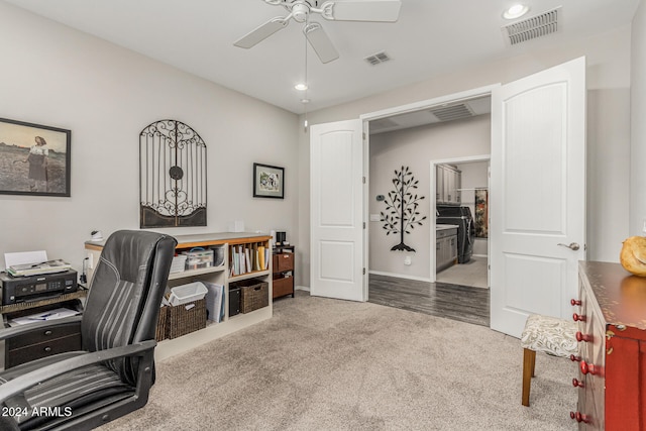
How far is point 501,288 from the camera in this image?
117 inches

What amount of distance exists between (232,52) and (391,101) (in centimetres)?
197

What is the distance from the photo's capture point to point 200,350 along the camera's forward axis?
8.66 ft

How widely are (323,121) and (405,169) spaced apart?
180cm

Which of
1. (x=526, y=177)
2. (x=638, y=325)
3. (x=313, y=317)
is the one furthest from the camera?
(x=313, y=317)

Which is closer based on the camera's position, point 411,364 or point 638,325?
point 638,325

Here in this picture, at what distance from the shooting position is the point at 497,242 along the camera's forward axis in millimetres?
3025

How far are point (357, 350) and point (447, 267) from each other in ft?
14.5

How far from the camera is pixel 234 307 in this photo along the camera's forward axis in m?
3.09

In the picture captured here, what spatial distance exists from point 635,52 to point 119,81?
425 cm

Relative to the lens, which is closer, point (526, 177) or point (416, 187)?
point (526, 177)

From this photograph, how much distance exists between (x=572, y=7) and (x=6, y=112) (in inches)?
166

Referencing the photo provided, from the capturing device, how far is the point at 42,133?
7.95ft

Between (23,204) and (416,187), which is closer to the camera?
(23,204)

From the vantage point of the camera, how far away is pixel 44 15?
2432mm

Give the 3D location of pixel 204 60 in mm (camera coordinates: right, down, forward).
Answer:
(-1184, -1552, 3150)

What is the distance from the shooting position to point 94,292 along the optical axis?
5.15 ft

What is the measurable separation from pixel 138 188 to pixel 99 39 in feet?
4.30

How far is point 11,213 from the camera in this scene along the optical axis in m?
2.30

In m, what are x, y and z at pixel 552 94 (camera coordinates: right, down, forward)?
(1.89, -1.00, 2.60)

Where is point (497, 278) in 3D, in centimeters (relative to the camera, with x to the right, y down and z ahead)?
(167, 60, 302)

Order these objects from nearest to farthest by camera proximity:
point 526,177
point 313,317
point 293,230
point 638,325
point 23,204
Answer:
point 638,325 < point 23,204 < point 526,177 < point 313,317 < point 293,230

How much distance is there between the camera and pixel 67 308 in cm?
234
